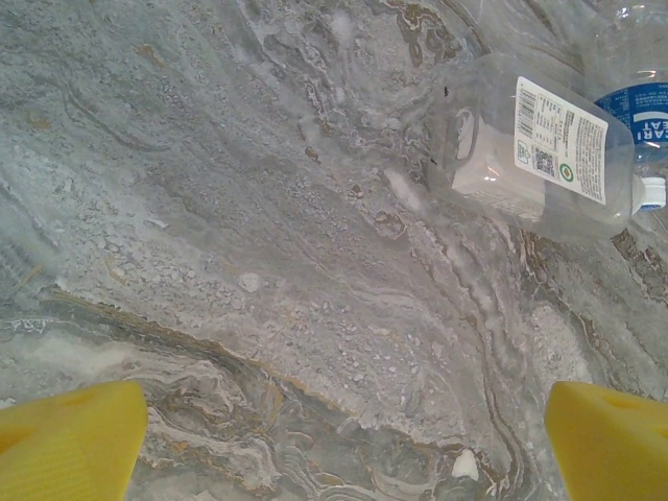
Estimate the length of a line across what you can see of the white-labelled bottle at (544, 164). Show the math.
Actual span ≈ 9.2 cm
Endpoints: (522, 226), (571, 92)
Apparent span = √((571 - 522)² + (226 - 92)²) = 143 px
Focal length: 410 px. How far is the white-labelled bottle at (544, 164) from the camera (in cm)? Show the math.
Distance = focal length · actual span / apparent span = 410 · 9.2 / 143 = 26.4 cm
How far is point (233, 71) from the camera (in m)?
0.23
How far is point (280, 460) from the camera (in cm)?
20.9
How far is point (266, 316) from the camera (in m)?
0.22
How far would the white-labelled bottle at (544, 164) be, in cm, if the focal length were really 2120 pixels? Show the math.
Distance = focal length · actual span / apparent span = 2120 · 9.2 / 143 = 136.4 cm
